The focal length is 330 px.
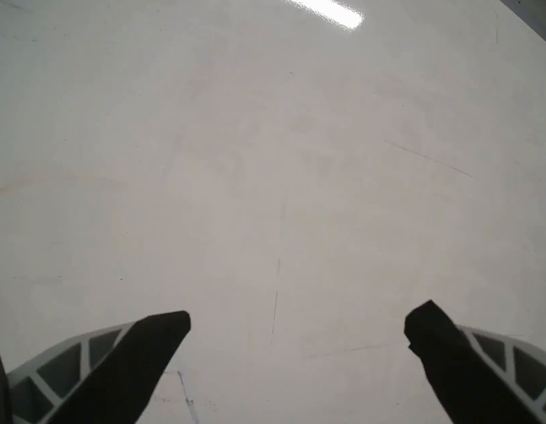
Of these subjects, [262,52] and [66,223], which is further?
[262,52]

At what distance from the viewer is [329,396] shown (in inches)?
9.49

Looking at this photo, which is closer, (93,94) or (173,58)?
(93,94)

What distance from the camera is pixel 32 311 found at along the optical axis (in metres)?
0.186

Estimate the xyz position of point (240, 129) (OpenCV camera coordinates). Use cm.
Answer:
(-2.5, -6.2, 24.7)

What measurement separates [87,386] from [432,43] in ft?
1.325

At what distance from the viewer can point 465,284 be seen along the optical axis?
0.303 meters

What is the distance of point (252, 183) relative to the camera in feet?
0.803

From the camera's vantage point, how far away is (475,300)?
30.6 centimetres

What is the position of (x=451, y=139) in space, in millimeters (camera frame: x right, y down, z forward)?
(182, -77, 321)

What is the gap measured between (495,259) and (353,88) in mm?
234

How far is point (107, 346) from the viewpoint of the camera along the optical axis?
7.6 cm

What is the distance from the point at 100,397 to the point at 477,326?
0.349m

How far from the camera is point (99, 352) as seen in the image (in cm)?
7.3

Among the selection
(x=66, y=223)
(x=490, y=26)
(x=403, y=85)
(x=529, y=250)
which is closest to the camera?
(x=66, y=223)

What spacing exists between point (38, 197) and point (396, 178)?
0.275 meters

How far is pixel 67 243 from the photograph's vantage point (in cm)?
19.9

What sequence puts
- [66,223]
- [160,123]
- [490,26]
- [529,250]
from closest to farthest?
1. [66,223]
2. [160,123]
3. [529,250]
4. [490,26]

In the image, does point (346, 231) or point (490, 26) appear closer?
point (346, 231)

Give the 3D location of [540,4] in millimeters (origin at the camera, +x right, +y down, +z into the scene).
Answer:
(1013, -812, 1023)

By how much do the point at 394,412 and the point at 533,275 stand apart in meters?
0.243

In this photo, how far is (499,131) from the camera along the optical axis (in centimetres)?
35.2

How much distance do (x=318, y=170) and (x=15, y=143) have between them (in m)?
0.211
